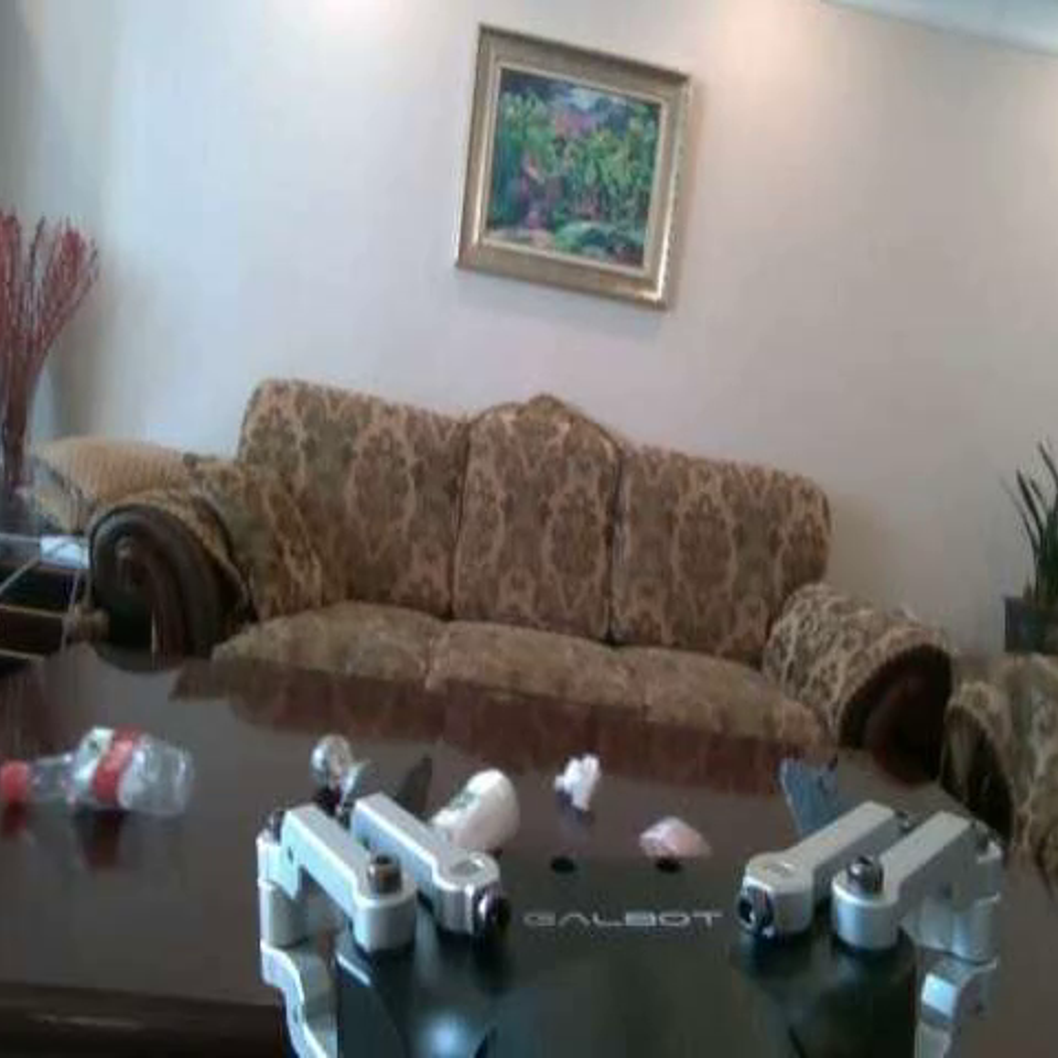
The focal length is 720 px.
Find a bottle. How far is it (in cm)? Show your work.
Position in the image: (122, 770)
Opposite edges: (10, 762), (190, 776)
Apparent span = √((190 − 10)² + (776 − 762)²) = 181 px
Actual span ≈ 21.2 cm
Depth = focal length × actual span ÷ apparent span = 720 × 21.2 ÷ 181 = 84.3 cm
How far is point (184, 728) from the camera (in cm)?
114.5
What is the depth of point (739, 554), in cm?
257.2
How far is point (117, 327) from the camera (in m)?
2.697
